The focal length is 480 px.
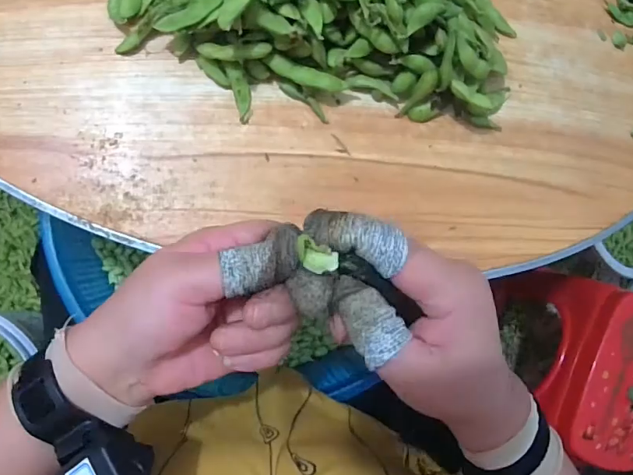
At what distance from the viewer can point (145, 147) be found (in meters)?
0.28

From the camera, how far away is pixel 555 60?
13.46 inches

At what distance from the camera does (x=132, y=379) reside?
0.729 ft

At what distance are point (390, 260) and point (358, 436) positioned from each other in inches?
8.36

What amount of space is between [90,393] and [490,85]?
327mm

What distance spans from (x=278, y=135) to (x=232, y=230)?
87 millimetres

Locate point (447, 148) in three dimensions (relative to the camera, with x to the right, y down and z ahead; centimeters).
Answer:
(9.1, -5.8, 31.6)

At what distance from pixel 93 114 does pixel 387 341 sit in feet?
0.74

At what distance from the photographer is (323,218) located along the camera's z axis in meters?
0.21

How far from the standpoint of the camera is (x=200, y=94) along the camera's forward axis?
0.950ft

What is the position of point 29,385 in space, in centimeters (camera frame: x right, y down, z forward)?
(-14.8, 8.3, 21.5)

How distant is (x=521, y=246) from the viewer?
321 millimetres

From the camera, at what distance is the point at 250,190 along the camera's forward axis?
29.0 cm

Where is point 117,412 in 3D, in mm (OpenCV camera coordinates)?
(-103, 97, 232)

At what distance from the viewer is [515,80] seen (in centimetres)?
33.2

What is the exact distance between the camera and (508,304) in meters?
1.39

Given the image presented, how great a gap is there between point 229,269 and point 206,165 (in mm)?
99
